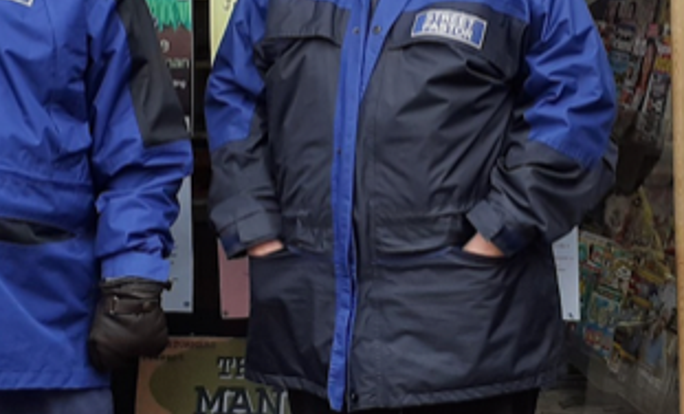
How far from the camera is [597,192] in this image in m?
3.01

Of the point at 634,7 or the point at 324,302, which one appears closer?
the point at 324,302

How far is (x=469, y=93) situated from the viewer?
289cm

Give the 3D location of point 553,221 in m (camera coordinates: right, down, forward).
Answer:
(0.41, 0.03, 2.86)

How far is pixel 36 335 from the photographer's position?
2869 millimetres

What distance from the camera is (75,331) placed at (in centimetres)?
294

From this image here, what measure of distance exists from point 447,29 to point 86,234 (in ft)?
2.72

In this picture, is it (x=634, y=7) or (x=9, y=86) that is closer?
(x=9, y=86)

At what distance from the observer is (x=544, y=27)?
116 inches

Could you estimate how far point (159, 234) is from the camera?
298 cm

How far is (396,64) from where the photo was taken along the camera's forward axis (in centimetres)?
289

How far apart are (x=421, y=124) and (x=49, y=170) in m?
0.73

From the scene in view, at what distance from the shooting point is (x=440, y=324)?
284 centimetres

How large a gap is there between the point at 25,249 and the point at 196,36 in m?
1.09

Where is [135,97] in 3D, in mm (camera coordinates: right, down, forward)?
(-414, -219, 2992)

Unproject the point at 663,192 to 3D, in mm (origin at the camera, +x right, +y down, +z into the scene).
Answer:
(810, -35, 3697)

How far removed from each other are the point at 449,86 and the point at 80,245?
794mm

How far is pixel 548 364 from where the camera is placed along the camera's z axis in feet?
9.67

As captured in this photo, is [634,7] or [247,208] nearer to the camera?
[247,208]

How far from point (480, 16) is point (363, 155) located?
359 millimetres

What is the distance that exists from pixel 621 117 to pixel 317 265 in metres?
1.18
